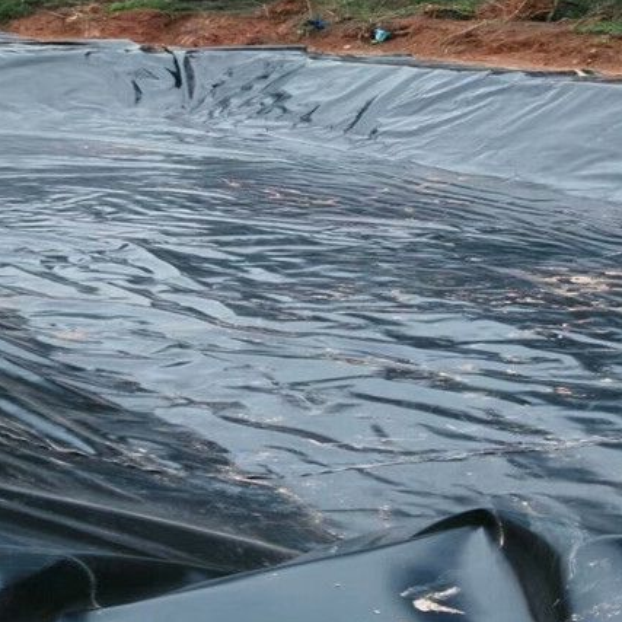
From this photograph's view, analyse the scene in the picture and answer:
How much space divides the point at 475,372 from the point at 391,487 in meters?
0.77

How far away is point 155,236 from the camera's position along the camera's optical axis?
14.0 feet

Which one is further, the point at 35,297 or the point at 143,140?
the point at 143,140

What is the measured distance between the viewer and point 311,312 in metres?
3.35

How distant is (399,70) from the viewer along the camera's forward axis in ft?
26.8

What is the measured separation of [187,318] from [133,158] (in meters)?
3.41

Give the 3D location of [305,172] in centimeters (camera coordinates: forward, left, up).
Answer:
(623, 3, 80)

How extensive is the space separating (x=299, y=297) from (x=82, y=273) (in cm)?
79

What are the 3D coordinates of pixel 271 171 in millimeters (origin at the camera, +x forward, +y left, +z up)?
(6191, 226, 801)

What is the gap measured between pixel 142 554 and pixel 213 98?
26.5 feet

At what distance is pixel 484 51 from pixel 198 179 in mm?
8524

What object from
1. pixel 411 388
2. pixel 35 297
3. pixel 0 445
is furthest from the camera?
pixel 35 297

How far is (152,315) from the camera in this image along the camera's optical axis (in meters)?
3.25

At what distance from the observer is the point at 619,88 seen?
6602mm

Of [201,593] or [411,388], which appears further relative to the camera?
[411,388]

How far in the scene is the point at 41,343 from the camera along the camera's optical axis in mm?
2957

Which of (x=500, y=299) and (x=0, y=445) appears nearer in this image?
(x=0, y=445)

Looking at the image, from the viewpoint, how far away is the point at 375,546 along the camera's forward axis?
49.8 inches

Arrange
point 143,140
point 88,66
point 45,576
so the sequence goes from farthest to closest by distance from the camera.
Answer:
point 88,66
point 143,140
point 45,576

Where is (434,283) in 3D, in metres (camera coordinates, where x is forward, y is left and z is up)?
(3.75, -0.42, 0.10)

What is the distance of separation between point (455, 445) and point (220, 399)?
57cm

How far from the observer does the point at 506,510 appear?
53.2 inches

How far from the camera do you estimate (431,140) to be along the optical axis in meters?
7.24
